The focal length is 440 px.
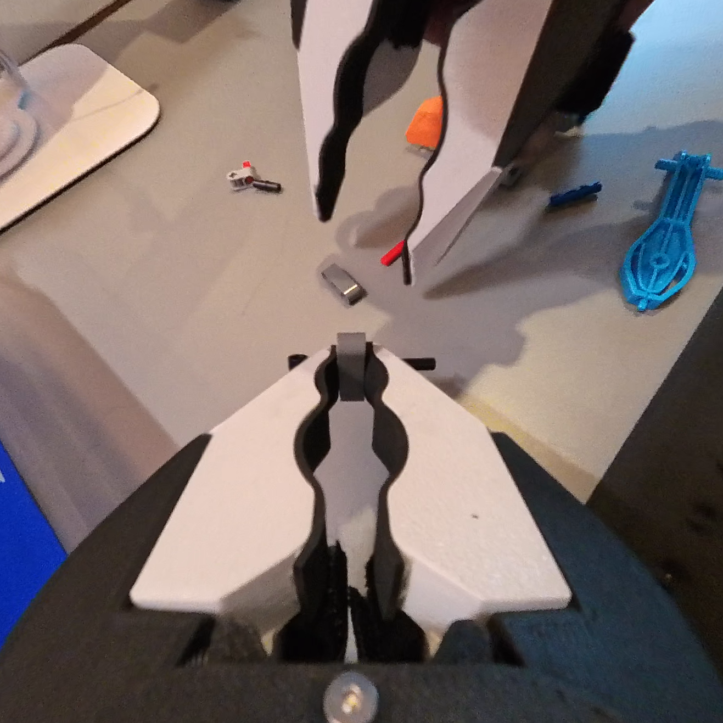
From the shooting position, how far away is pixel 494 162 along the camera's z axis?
142mm

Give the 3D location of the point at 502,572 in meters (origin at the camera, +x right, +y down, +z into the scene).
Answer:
(0.021, 0.032, 0.065)

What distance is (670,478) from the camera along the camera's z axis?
141 millimetres

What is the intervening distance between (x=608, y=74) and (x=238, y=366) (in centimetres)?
17.3

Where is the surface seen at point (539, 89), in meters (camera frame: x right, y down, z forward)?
(0.048, -0.072, 0.126)

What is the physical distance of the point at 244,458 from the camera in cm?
8.6

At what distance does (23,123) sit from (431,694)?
42.2 centimetres

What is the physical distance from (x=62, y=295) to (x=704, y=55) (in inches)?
15.15

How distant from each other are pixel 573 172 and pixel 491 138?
0.125 m

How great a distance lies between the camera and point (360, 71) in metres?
0.165

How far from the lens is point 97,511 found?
18.2 centimetres

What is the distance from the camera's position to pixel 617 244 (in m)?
0.212

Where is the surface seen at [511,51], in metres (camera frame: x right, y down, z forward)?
(0.040, -0.081, 0.126)

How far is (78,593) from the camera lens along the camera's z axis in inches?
2.39

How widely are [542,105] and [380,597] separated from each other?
159 millimetres

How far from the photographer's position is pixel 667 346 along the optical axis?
184 mm

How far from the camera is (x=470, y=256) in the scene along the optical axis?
22.1 cm

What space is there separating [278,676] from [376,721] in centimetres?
1.2
